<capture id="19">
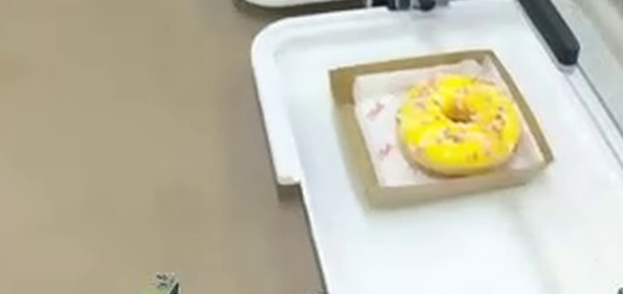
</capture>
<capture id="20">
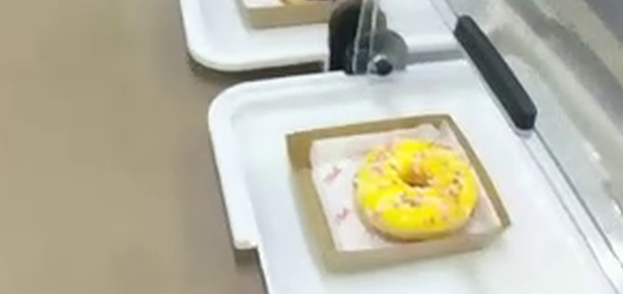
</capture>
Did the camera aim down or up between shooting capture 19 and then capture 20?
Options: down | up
up

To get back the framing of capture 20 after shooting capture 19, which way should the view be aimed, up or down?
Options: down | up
up

